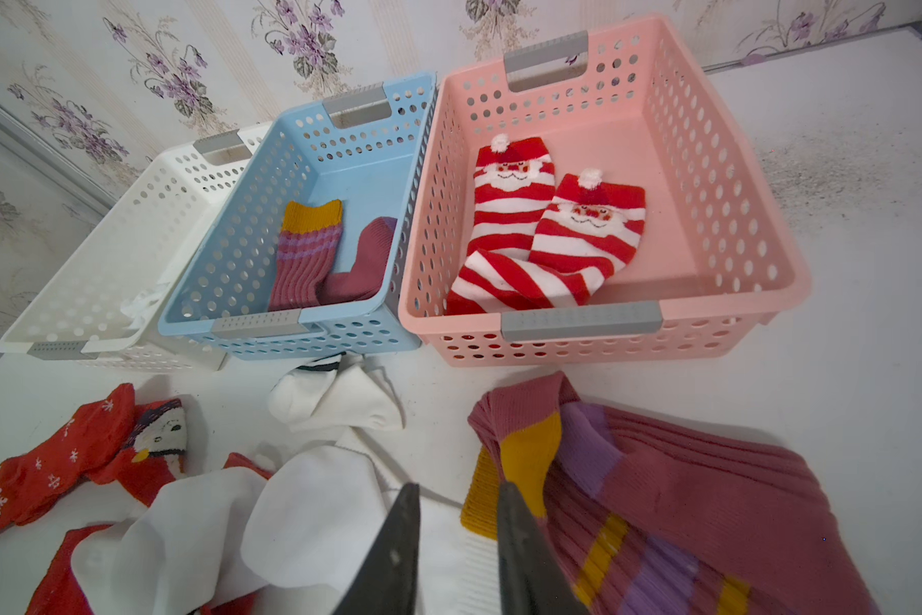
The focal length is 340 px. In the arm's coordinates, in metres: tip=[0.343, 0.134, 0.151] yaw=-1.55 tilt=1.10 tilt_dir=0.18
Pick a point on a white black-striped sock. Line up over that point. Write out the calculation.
White black-striped sock: pixel (355, 399)
Where the gripper would land: (522, 536)
Error right in the picture ~ -0.119 m
Error up in the picture ~ 0.085 m
Picture right, in the arm's axes = (cos(yaw), sin(yaw)) = (cos(-1.55), sin(-1.55)) = (0.021, -1.000)
Picture up, in the arm's axes = (-sin(yaw), cos(yaw)) = (1.000, 0.021)
Move = error right * picture right + error up * picture up = -0.119 * (0.021, -1.000) + 0.085 * (1.000, 0.021) = (0.083, 0.121) m
Goal = tip + move = (0.343, 0.134) + (0.083, 0.121) = (0.426, 0.255) m
Distance to move = sqrt(0.083**2 + 0.121**2) = 0.147 m
Lined up before the move (within 0.02 m)? 0.147 >= 0.02, so no
